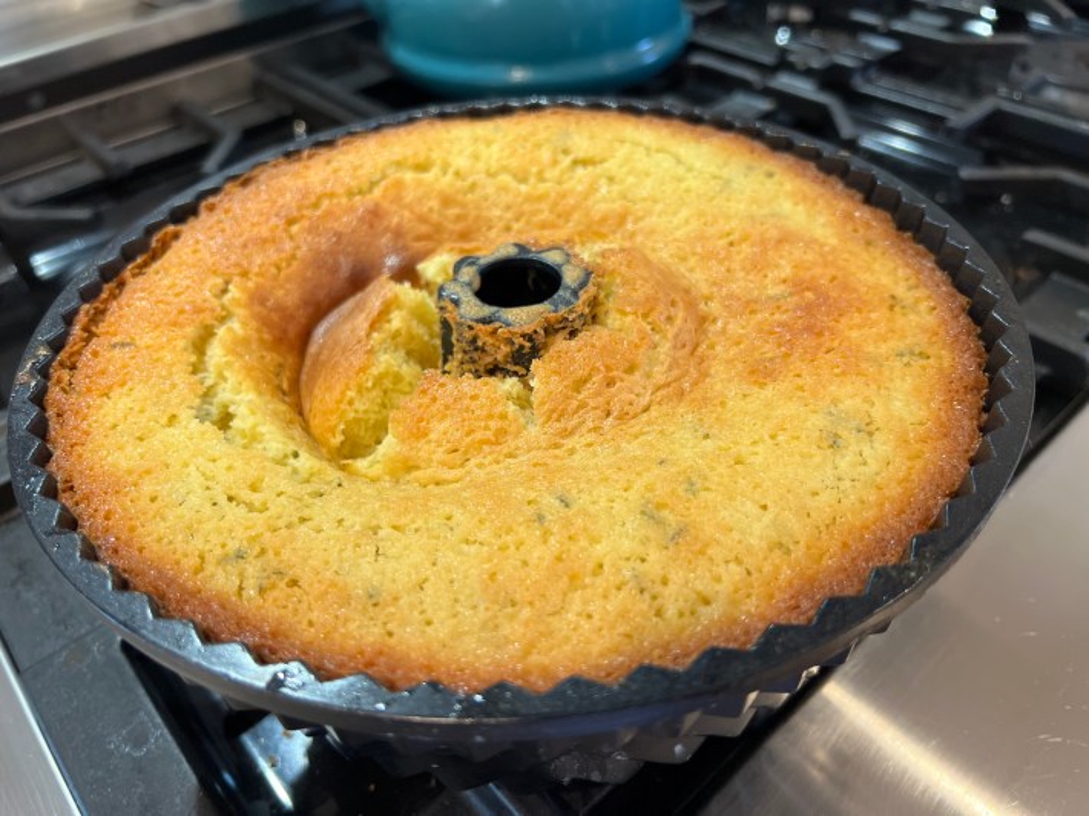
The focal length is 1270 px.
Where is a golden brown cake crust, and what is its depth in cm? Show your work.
Position in the image: (552, 471)
Endpoints: (54, 440), (982, 379)
Size in pixels = √((982 - 54)² + (440 - 379)²) = 930 px
Actual size ≈ 24.3 cm
Distance = focal length · actual size / size in pixels = 1270 · 24.3 / 930 = 33.2 cm
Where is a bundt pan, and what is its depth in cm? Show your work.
Position in the image: (577, 704)
Endpoints: (94, 605), (1006, 482)
Size in pixels = √((1006 - 94)² + (605 - 482)²) = 920 px
Actual size ≈ 20.1 cm
Distance = focal length · actual size / size in pixels = 1270 · 20.1 / 920 = 27.7 cm
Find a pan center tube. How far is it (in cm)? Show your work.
Position in the image: (511, 309)
Endpoints: (442, 345), (588, 269)
Size in pixels = √((588 - 442)² + (345 - 269)²) = 165 px
Actual size ≈ 4.5 cm
Distance = focal length · actual size / size in pixels = 1270 · 4.5 / 165 = 34.6 cm
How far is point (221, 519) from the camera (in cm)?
31.0
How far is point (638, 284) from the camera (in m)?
0.36
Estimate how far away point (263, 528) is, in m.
0.31
